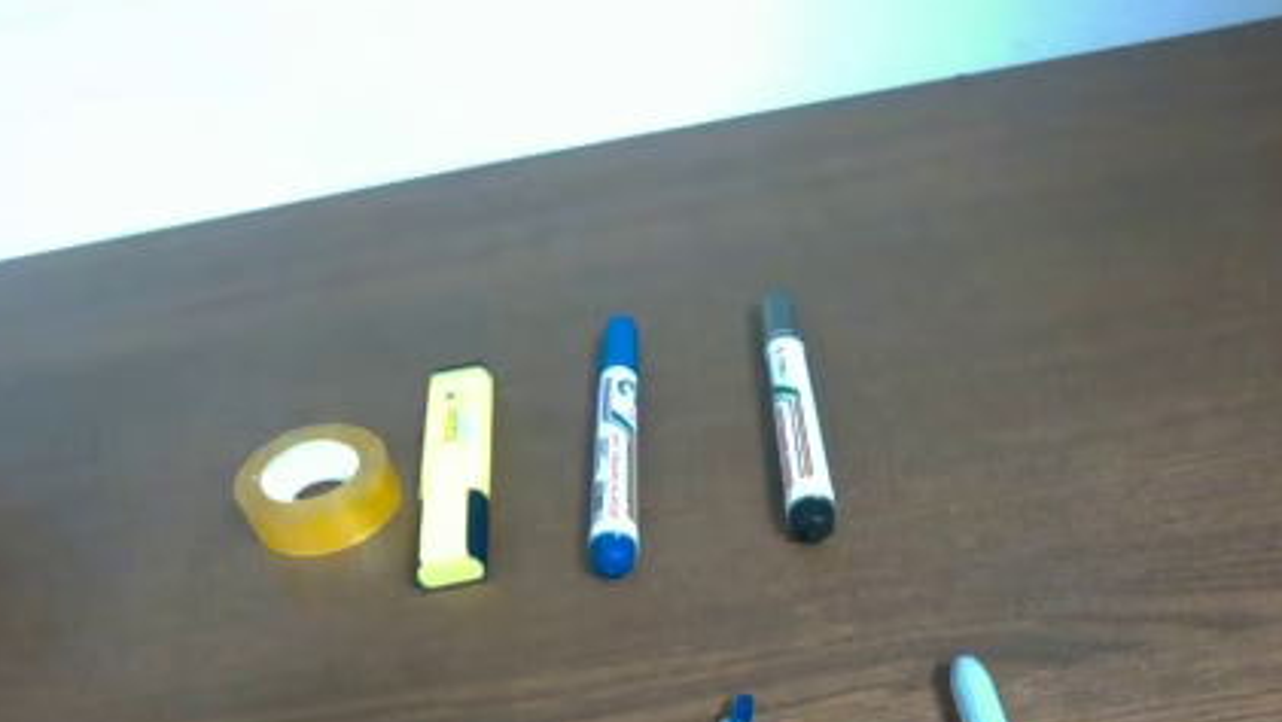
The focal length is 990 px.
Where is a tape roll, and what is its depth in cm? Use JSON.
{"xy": [315, 525], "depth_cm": 34.7}
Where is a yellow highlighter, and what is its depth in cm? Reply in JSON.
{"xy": [458, 440], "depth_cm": 36.8}
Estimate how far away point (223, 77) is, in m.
0.543
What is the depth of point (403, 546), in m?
0.350
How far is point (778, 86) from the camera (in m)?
0.584
